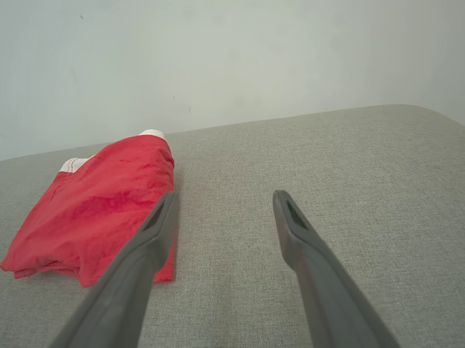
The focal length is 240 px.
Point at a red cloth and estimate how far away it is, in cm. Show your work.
Position in the image: (90, 211)
Endpoints: (40, 271), (153, 135)
Size in the image = √((153 − 40)² + (271 − 135)²) = 177 px
True size ≈ 16.8 cm
Depth = focal length × true size / size in the image = 240 × 16.8 / 177 = 22.8 cm
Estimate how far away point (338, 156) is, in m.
0.300
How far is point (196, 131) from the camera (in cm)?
46.3
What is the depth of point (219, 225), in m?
0.238
